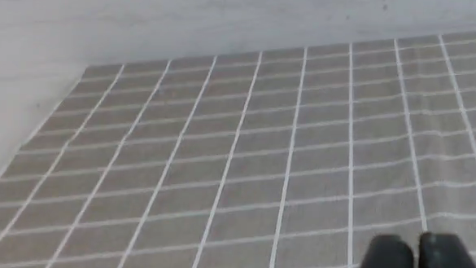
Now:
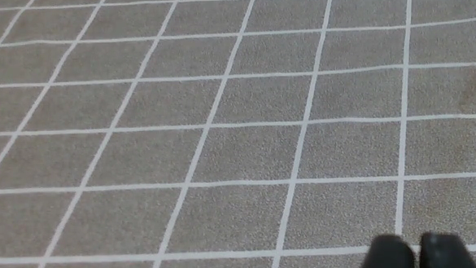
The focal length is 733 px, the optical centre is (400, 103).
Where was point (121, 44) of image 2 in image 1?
out of view
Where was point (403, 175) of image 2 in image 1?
out of view
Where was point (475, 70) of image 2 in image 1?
out of view
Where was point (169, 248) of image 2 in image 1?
out of view
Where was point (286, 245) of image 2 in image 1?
out of view
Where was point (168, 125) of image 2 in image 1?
out of view
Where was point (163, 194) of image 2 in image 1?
out of view
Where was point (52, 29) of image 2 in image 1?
out of view
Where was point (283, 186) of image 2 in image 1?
out of view
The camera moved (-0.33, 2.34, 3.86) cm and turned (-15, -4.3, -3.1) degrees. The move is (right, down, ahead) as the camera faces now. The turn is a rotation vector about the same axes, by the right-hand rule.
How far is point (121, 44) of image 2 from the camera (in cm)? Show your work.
Match in image 1: out of view, so can't triangulate
Estimated depth: about 41.7 cm
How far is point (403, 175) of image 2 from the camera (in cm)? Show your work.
Match in image 1: out of view, so can't triangulate
Estimated depth: about 32.0 cm
